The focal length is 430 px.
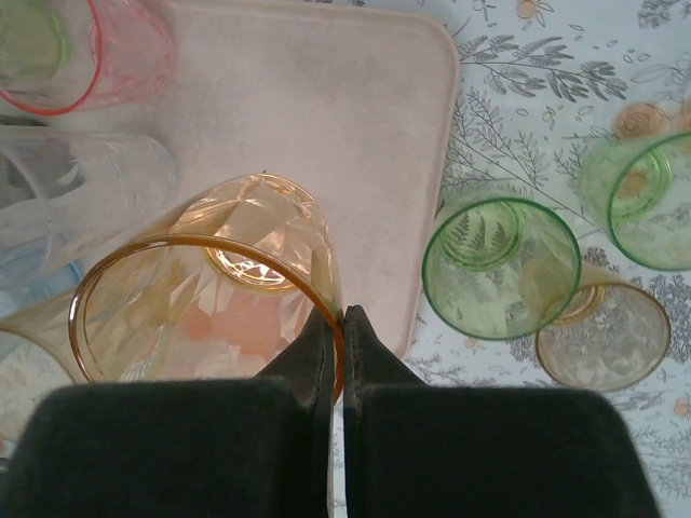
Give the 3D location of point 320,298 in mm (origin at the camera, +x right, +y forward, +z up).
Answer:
(-8, 119, -11)

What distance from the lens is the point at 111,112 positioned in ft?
1.059

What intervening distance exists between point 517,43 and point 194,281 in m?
0.245

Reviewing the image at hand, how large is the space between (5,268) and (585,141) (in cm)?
35.1

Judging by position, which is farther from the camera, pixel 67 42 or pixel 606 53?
pixel 67 42

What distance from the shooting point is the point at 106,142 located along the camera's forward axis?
0.856ft

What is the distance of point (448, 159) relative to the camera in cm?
30.0

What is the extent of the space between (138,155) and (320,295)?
233 mm

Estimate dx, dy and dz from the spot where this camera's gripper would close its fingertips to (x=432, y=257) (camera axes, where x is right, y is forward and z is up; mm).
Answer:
(50, 91, 19)

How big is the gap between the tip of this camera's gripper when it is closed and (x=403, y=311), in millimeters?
198

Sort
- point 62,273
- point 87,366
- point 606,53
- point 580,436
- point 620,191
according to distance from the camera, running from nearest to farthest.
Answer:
point 580,436 → point 87,366 → point 606,53 → point 620,191 → point 62,273

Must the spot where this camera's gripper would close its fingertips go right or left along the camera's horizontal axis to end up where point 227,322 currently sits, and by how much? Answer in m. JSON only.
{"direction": "left", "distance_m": 0.049}

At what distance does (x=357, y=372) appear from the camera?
85 millimetres

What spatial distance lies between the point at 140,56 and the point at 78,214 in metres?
0.107

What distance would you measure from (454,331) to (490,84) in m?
0.186

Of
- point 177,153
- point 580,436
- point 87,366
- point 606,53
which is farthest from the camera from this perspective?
point 177,153

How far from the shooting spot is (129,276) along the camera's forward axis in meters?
0.147

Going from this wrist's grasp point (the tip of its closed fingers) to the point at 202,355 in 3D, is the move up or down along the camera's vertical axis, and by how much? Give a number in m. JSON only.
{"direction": "down", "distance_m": 0.019}

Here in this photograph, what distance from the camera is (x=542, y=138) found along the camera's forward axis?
286 millimetres

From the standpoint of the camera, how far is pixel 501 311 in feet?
0.820

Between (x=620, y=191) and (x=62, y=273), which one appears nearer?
(x=620, y=191)

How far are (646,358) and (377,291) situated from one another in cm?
18.0

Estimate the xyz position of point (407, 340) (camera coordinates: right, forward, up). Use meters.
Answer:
(0.048, 0.343, -0.067)

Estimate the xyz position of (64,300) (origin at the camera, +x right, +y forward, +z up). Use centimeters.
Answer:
(-18.1, 26.9, -2.8)

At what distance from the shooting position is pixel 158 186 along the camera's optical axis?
12.41 inches

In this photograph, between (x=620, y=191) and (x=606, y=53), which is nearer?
(x=606, y=53)

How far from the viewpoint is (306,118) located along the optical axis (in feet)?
0.992
